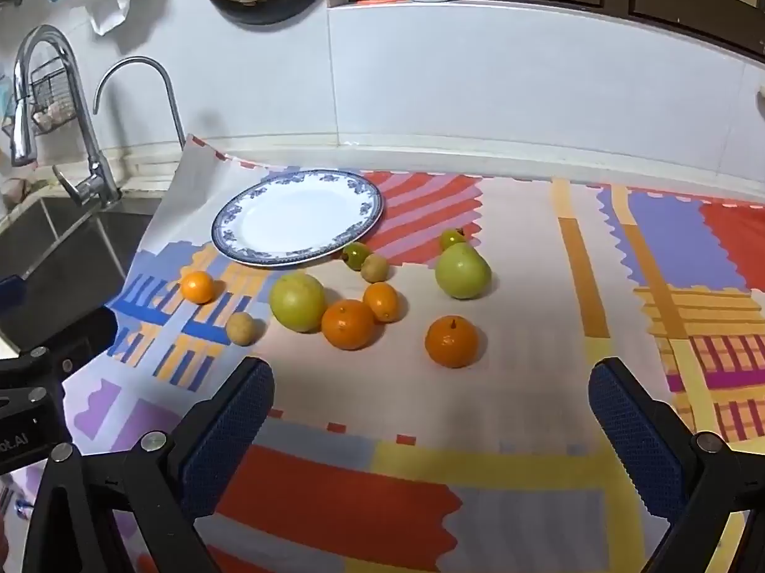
Would the centre of the photo get closer to the tap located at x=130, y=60 if the tap were nudged slightly rightward?

Yes

If a scanner bar swept this photo starting at its right side, which would it pass over later, the green apple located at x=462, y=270 or the tap?

The tap

If y increases upward from the bottom of the image, is the y of the green apple minus the y of the tap negative or positive?

Negative

